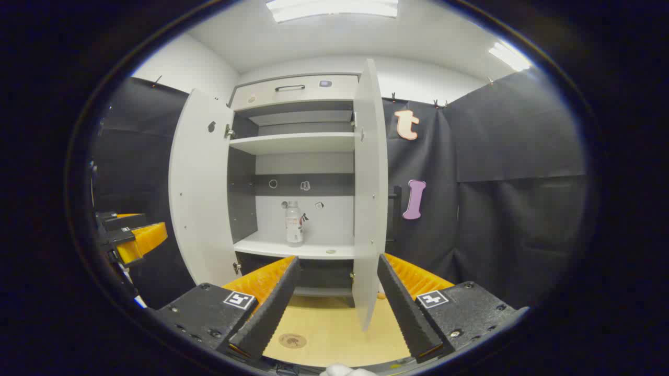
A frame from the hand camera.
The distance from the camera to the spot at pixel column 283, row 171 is 77 centimetres.
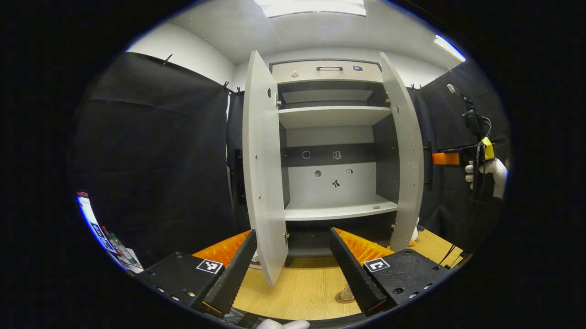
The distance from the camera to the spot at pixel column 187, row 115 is 68 centimetres.
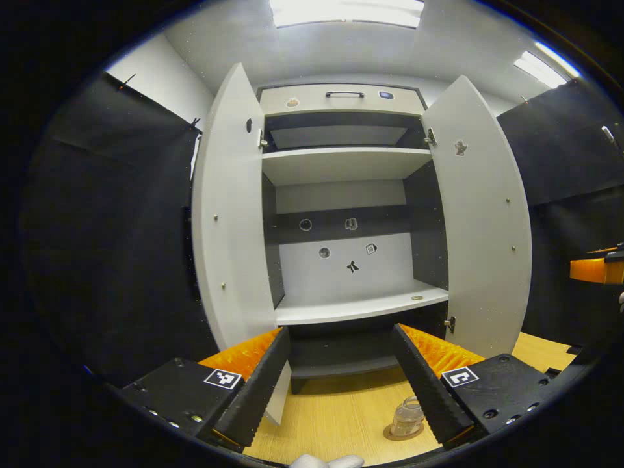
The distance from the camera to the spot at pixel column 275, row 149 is 66 centimetres.
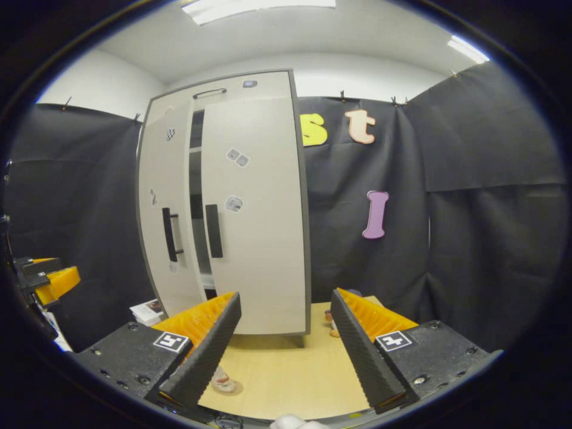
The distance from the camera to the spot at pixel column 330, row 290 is 99 centimetres.
